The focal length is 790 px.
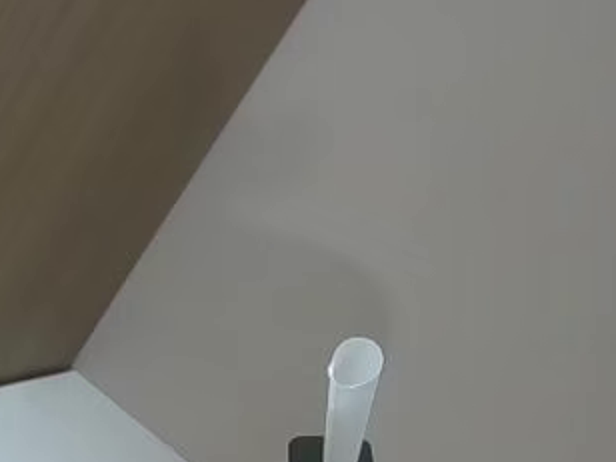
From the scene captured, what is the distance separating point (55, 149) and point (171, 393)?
330 millimetres

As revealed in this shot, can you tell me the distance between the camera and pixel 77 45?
481 millimetres

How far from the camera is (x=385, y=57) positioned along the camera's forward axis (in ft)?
2.292

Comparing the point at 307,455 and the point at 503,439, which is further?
the point at 503,439

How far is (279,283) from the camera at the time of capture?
73.8cm

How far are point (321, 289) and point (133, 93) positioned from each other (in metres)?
0.256

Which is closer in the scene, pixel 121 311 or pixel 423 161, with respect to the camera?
pixel 423 161

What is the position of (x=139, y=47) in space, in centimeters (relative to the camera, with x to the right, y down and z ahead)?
(-11.3, -12.3, 53.9)

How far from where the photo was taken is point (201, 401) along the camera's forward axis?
768mm

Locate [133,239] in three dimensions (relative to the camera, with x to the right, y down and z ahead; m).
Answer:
(-0.163, 0.008, 0.735)

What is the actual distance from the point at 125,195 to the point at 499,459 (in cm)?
39.3

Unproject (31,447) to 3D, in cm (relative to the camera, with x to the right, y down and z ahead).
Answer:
(-22.7, 17.7, 63.1)

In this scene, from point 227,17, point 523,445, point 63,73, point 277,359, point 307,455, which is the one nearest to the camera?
point 307,455

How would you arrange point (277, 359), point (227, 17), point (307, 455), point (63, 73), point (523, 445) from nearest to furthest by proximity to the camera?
point (307, 455) < point (63, 73) < point (227, 17) < point (523, 445) < point (277, 359)

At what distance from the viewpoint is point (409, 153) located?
2.279ft

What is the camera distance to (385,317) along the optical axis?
705 millimetres

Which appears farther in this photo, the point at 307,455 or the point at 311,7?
the point at 311,7

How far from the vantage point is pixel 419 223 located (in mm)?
693

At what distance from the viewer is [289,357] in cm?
73.8

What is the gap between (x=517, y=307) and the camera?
0.668 meters

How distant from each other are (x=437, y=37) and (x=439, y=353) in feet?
0.890

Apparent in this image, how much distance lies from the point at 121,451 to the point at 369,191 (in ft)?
1.081

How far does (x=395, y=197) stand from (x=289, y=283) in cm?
12.7
